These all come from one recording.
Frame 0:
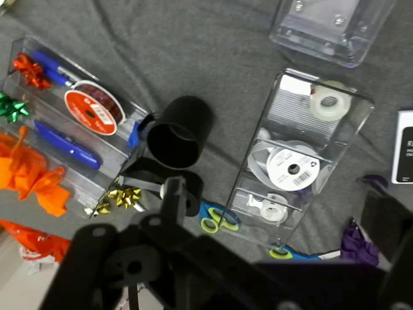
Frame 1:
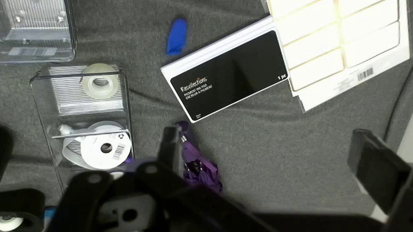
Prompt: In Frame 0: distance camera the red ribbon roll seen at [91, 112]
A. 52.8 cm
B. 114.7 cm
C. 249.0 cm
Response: A.

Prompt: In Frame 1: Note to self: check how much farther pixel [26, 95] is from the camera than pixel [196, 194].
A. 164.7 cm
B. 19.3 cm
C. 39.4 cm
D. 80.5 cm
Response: C.

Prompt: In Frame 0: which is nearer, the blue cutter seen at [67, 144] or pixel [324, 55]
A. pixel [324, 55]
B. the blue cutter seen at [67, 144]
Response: A.

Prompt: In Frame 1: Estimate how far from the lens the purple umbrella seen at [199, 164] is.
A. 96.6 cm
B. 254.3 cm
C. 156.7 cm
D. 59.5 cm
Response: D.

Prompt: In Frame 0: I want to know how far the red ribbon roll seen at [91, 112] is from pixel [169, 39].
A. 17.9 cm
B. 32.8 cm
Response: A.

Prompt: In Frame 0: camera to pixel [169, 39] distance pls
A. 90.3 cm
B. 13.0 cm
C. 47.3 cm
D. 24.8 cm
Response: C.

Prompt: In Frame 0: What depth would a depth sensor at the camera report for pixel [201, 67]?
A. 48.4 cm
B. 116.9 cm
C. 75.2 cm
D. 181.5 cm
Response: A.

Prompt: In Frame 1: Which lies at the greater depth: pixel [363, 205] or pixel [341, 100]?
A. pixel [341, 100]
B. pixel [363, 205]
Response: B.

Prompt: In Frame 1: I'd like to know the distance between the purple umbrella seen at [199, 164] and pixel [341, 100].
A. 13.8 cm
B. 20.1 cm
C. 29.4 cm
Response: C.

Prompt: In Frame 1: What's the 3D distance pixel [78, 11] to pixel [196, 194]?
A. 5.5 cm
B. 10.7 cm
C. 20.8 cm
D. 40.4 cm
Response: D.

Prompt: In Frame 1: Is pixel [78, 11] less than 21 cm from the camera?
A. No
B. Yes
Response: A.

